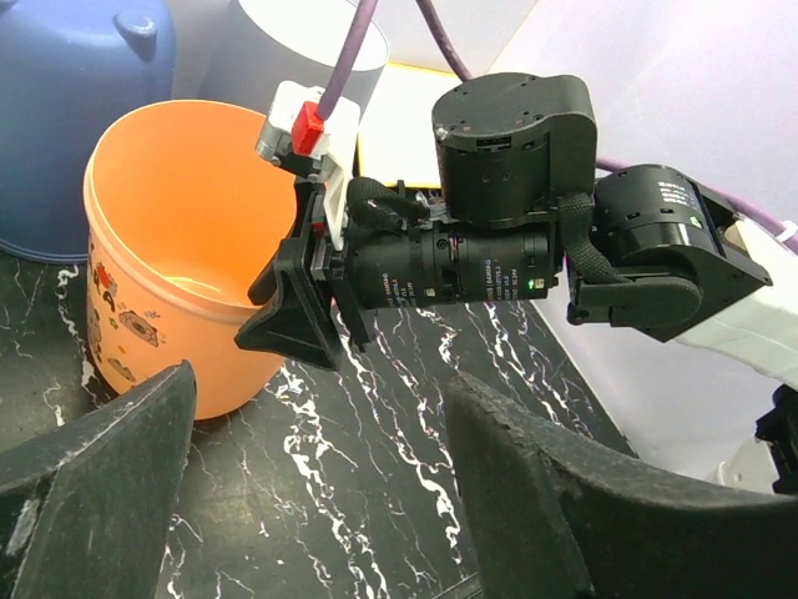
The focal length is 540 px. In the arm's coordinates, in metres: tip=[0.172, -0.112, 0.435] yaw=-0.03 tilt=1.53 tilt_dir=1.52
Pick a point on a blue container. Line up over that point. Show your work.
Blue container: at (56, 63)
Where the gripper would land: below the image
Gap right in the image ≈ -0.165 m
Gap up in the image ≈ 0.360 m
Image right, in the arm's axes = (cos(yaw), sin(yaw)) = (cos(-0.03), sin(-0.03)) = (1.000, -0.030)
Image up, in the arm's axes = (-sin(yaw), cos(yaw)) = (0.030, 1.000)
Move = gap right · image right + gap up · image up = -0.165 · (1.000, -0.030) + 0.360 · (0.030, 1.000) = (-0.154, 0.365) m
Target = tip + move = (0.172, -0.112) + (-0.154, 0.365) = (0.018, 0.253) m
Distance to move = √((-0.154)² + 0.365²) = 0.396 m
Lined up already (within 0.02 m)? 0.396 ≥ 0.02, so no
